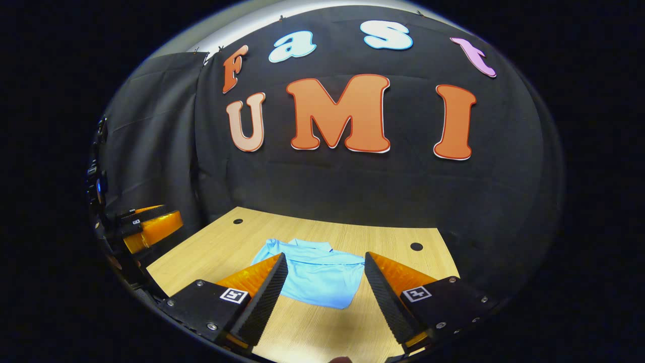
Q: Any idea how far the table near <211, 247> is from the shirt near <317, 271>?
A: 17.0 inches.
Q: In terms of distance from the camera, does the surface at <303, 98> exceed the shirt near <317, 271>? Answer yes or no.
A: Yes.
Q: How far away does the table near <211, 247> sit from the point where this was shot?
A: 19.1 inches.
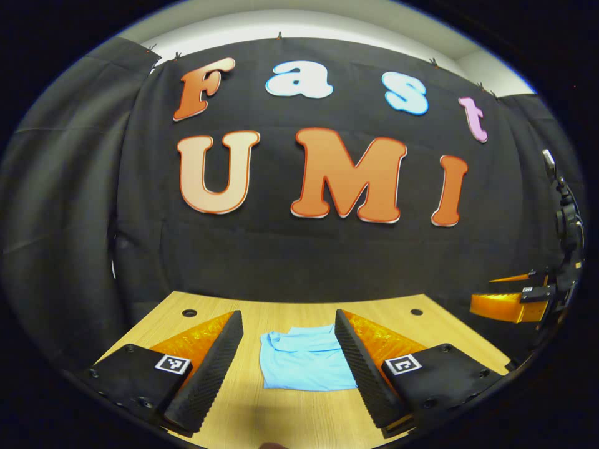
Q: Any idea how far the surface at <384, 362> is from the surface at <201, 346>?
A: 3.9 inches.
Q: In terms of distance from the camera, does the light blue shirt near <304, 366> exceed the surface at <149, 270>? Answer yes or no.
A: No.
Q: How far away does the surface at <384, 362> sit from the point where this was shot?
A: 2.7 inches.
